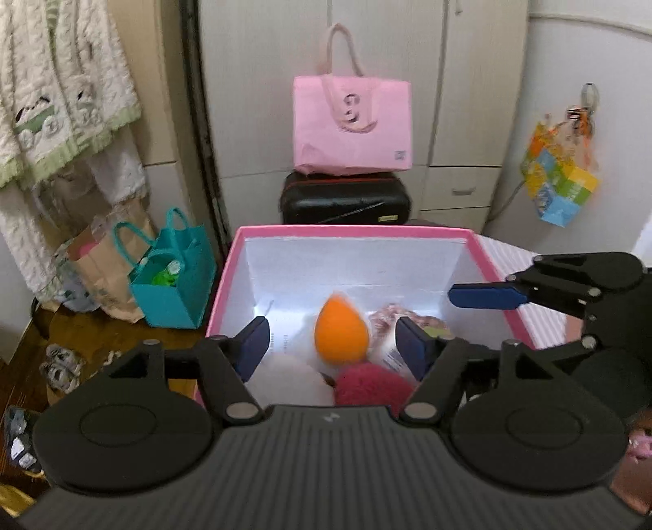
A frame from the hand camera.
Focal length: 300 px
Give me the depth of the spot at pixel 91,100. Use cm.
56.6
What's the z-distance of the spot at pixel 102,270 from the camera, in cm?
73.4
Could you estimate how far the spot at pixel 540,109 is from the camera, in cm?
77.3
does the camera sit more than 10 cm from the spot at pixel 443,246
yes
